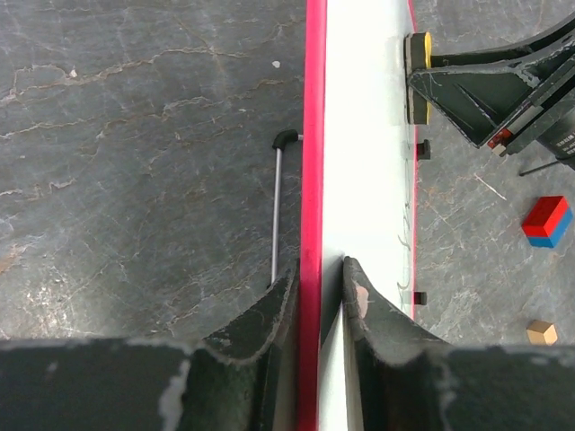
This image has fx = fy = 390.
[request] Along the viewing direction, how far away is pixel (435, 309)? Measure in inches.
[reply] 16.9
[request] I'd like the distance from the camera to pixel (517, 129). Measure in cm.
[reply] 27.7
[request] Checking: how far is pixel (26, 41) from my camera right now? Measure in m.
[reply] 0.278
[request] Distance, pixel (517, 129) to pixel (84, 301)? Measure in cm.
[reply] 34.1
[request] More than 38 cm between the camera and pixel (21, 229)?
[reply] No
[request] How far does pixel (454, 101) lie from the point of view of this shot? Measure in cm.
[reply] 29.4
